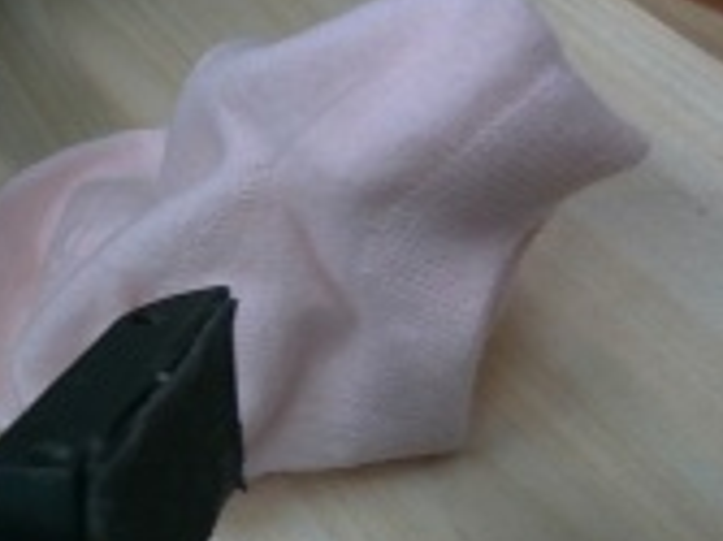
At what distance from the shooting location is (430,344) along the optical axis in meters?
0.14

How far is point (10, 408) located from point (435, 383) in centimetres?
8.4

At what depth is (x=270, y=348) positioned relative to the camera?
13.6 centimetres

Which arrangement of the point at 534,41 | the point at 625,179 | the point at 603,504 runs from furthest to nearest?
the point at 625,179 → the point at 603,504 → the point at 534,41

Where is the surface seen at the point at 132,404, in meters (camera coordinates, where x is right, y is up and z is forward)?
(-0.017, -0.010, 0.073)

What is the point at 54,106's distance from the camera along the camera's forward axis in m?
0.21

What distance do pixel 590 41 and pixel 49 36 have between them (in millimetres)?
122

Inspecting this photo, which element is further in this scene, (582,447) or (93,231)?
(93,231)

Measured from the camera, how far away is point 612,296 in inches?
5.85

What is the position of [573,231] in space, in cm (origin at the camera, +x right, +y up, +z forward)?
(3.6, 0.7, 15.6)

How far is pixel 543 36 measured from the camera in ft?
0.37

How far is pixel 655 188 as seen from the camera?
0.15 meters

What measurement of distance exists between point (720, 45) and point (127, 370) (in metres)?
0.13

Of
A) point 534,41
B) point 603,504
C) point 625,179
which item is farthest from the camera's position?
point 625,179

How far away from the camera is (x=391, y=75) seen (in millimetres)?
117

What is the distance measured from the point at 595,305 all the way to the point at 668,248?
0.050 feet

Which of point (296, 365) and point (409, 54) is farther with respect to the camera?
point (296, 365)

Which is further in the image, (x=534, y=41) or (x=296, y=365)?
(x=296, y=365)

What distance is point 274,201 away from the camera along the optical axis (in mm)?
126

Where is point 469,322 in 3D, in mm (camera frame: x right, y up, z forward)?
(16, -7, 133)

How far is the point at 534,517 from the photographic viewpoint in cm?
13.8

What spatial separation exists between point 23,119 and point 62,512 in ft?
0.53

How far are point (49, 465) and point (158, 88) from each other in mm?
147
